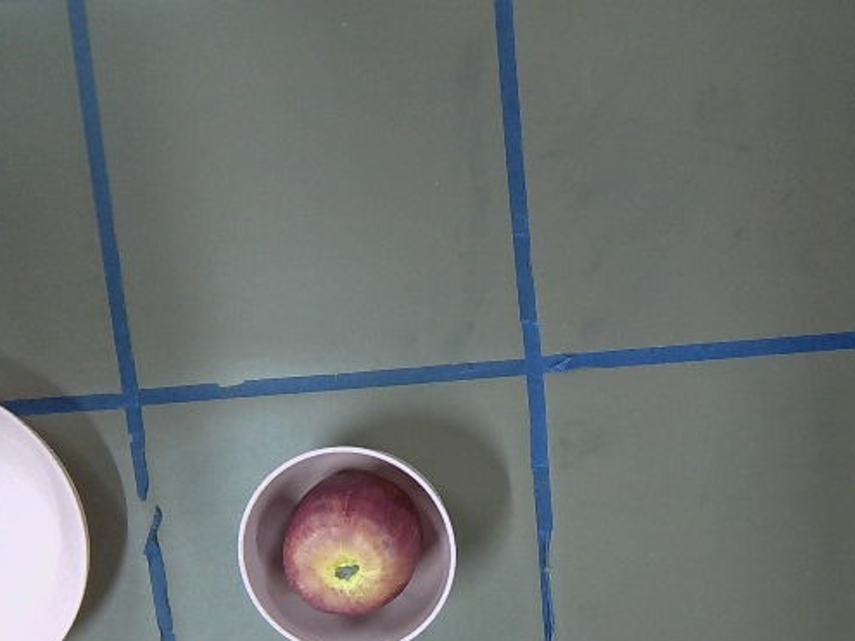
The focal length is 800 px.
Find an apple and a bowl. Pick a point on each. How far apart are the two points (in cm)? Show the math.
Apple: at (353, 527), depth ≈ 43.1 cm
Bowl: at (334, 634), depth ≈ 46.2 cm
Gap in the image plane ≈ 6.8 cm
Depth gap = 46.2 − 43.1 = 3.1 cm
Distance = √(gap in the image plane² + depth gap²) = √(6.8² + 3.1²) = 7.5 cm
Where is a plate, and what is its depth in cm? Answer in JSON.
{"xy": [35, 545], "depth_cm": 49.0}
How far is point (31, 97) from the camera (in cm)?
45.6
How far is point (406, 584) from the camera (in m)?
0.45
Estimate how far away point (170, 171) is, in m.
0.46
